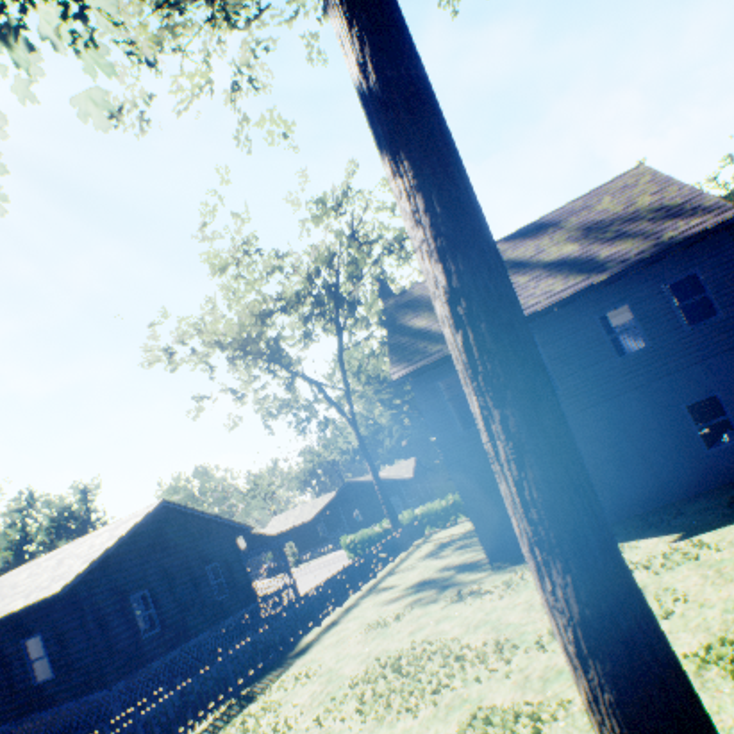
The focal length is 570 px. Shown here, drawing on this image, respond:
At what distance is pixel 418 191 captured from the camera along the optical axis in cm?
375

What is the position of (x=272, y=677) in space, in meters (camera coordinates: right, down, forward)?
(-2.60, 8.52, 14.60)

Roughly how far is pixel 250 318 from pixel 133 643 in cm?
2081

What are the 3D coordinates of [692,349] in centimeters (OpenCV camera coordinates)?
(949, -39, 1792)

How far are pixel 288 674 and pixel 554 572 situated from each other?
44.4ft

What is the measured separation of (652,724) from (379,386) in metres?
56.2

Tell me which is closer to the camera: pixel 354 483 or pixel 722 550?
pixel 722 550

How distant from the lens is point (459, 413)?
19886mm

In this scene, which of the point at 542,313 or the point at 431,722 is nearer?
the point at 431,722

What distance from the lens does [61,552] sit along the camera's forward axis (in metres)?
22.4

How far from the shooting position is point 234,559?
85.8ft

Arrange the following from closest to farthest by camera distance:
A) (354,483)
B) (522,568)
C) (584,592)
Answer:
1. (584,592)
2. (522,568)
3. (354,483)

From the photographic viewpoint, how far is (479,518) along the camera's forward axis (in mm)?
18936

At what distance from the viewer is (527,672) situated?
28.5ft

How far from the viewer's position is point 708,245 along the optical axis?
59.6ft

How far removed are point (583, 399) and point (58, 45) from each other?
16.1 metres

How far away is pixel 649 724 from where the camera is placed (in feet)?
9.63

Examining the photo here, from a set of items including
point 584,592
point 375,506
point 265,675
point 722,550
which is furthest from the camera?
point 375,506

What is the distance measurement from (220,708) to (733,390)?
54.8ft

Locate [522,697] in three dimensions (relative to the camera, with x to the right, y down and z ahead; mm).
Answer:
(2195, 4725, 7859)

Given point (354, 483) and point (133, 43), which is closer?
point (133, 43)

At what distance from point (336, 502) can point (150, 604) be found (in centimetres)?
4365

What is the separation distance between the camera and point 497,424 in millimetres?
3434
